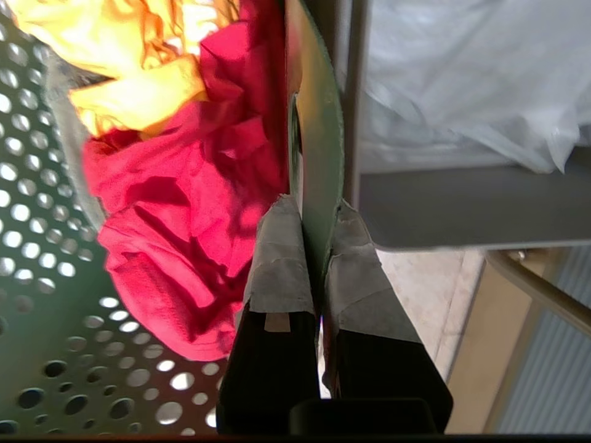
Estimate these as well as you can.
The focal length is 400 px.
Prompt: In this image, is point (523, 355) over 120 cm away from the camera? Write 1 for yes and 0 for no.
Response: 0

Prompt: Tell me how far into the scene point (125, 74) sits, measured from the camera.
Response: Around 32.9 cm.

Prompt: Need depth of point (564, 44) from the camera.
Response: That's 33.0 cm.

